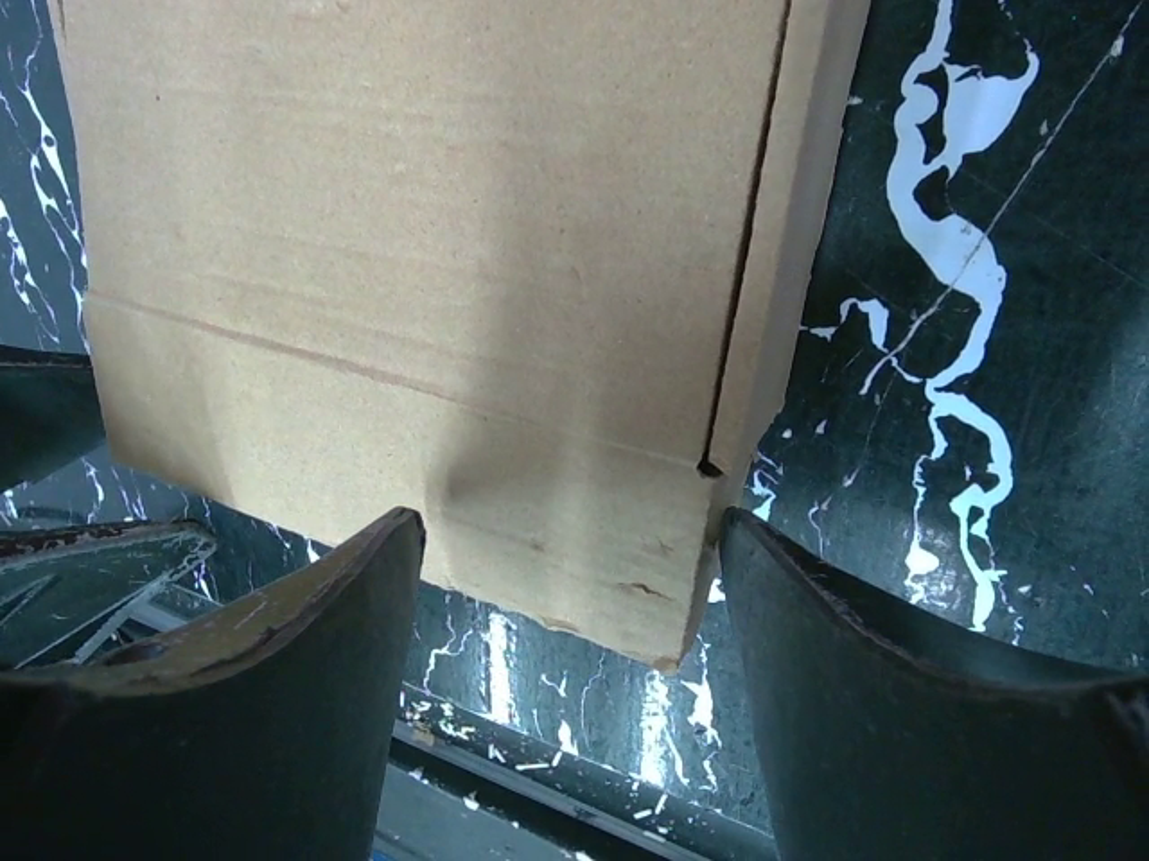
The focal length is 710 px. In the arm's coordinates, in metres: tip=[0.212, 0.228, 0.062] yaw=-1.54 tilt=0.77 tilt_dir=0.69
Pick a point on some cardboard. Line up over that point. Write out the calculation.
Cardboard: pixel (460, 260)
Going straight down, the gripper lands at: (573, 529)
Gap right in the image ≈ -0.019 m
Gap up in the image ≈ 0.056 m
Image right, in the arm's axes = (cos(yaw), sin(yaw)) = (cos(-1.54), sin(-1.54)) = (0.031, -1.000)
Image up, in the arm's axes = (-sin(yaw), cos(yaw)) = (1.000, 0.031)
Move = gap right · image right + gap up · image up = -0.019 · (0.031, -1.000) + 0.056 · (1.000, 0.031) = (0.055, 0.021) m
Target = tip + move = (0.212, 0.228) + (0.055, 0.021) = (0.267, 0.249) m
Distance to move = √(0.055² + 0.021²) = 0.059 m
Already lined up (within 0.02 m)? 0.059 ≥ 0.02, so no
